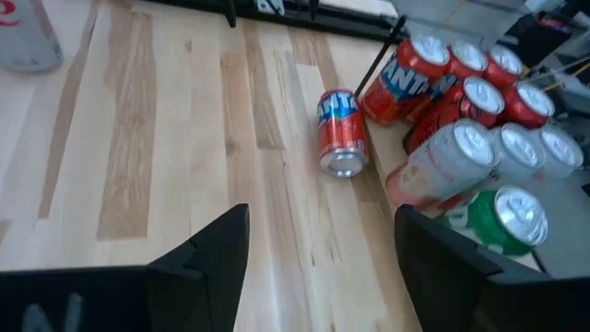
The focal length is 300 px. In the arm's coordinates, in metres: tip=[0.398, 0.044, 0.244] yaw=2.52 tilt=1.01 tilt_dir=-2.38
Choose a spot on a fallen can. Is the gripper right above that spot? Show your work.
Fallen can: at (338, 143)
Going straight down, the gripper lands at: (241, 322)
Offset right in the picture ≈ 0.094 m
Offset up in the picture ≈ 0.203 m
Picture right, in the arm's axes = (cos(yaw), sin(yaw)) = (cos(2.52), sin(2.52)) = (-0.813, 0.582)
Picture up, in the arm's axes = (-sin(yaw), cos(yaw)) = (-0.582, -0.813)
Move = offset right · picture right + offset up · picture up = 0.094 · (-0.813, 0.582) + 0.203 · (-0.582, -0.813) = (-0.195, -0.110) m
Goal = tip + move = (0.398, 0.044) + (-0.195, -0.110) = (0.203, -0.066) m
Length of the move = √((-0.195)² + (-0.110)²) = 0.224 m
Lined up (within 0.02 m)? 0.224 ≥ 0.02, so no
